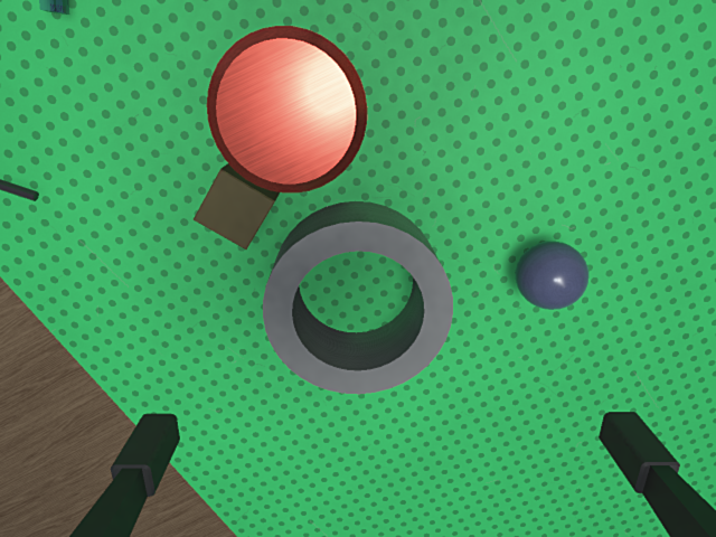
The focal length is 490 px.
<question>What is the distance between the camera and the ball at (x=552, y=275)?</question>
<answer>Approximately 11.2in.</answer>
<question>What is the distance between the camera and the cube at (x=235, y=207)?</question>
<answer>Approximately 10.6in.</answer>
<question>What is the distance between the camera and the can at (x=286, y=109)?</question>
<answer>Approximately 6.2in.</answer>
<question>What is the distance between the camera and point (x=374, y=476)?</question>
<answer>Approximately 15.1in.</answer>
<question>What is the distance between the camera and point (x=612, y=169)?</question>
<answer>Approximately 11.9in.</answer>
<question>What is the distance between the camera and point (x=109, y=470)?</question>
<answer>Approximately 49.6in.</answer>
